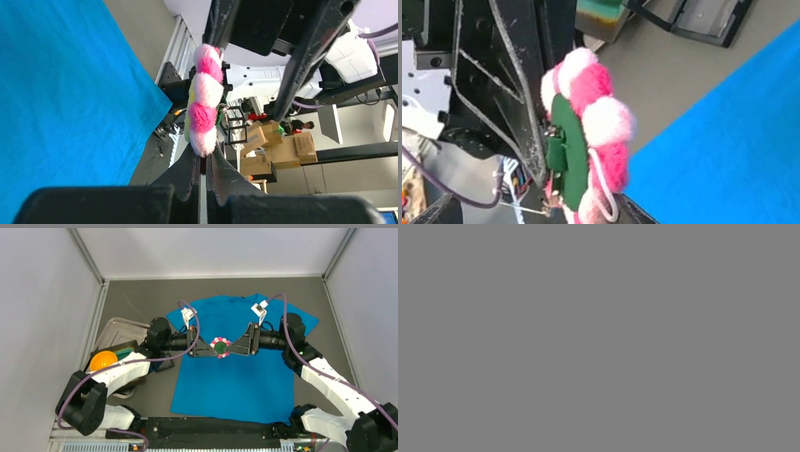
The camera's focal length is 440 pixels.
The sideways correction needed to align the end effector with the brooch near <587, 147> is 1.8 cm to the right.
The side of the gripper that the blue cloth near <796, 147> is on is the right.
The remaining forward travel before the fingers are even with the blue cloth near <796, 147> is 12.3 cm.
